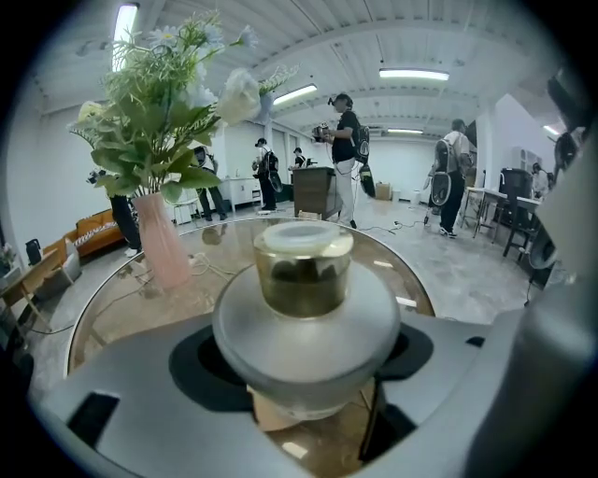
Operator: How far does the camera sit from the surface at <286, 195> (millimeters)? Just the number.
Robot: 4239
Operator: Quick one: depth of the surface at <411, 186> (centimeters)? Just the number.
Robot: 455.8
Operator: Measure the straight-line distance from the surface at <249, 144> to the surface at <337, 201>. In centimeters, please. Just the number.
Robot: 322.1
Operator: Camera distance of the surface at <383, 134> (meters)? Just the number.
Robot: 4.115
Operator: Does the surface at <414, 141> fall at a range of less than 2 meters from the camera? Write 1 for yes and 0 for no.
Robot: 0
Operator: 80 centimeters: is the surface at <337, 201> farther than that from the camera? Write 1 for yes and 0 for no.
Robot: 1
